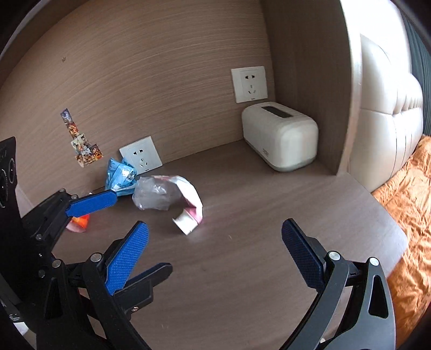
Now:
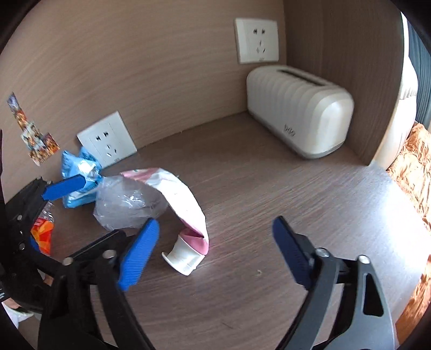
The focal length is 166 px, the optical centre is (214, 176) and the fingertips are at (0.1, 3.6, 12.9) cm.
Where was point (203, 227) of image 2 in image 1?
[199, 206]
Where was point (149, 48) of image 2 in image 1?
[172, 93]
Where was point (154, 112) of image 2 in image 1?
[176, 138]
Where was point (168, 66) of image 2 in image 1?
[185, 106]
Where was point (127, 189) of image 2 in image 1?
[156, 183]
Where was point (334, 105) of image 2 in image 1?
[294, 130]
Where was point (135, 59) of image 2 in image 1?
[162, 100]
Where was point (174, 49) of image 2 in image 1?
[189, 94]
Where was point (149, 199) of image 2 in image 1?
[170, 189]
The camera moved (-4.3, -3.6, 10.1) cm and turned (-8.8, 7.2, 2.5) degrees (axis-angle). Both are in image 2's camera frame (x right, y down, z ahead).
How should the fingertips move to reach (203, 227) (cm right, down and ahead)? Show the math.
In image 1: (199, 206)
Lens distortion: small
Without the rotation = (199, 206) rotated by (8.8, -7.2, -2.5) degrees = (179, 182)
Parallax in y = 182 - 227 = -45 px
Pixels from centre = 182 - 176 = 6 px
Depth = (focal length * move down - pixels from centre * move ahead) / parallax = (166 * (-3.6) - 6 * 10.1) / (-45) = (-597.6 - 60.6) / (-45) = -658.2 / (-45) = 14.6 cm
Right of the camera = (x - centre x) * depth / focal length = (203 - 214) * 14.6 / 166 = -1.0 cm
Down from the camera = (y - centre y) * depth / focal length = (227 - 176) * 14.6 / 166 = 4.5 cm
Offset = (right, down, depth) - fingertips = (-1.0, 4.5, 14.6) - (0.1, 3.6, 12.9) = (-1.1, 0.9, 1.7) cm
Between the fingers? maybe
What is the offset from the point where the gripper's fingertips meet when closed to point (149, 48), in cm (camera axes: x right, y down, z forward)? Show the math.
In image 1: (172, 93)
Lens distortion: too large to triangulate
Estimated depth ≈ 16.8 cm
Right of the camera ≈ -9.2 cm
Down from the camera ≈ -18.2 cm
Offset = (right, down, depth) - fingertips = (-9.2, -18.2, 16.8) - (0.1, 3.6, 12.9) = (-9.3, -21.8, 3.9) cm
Between the fingers? no
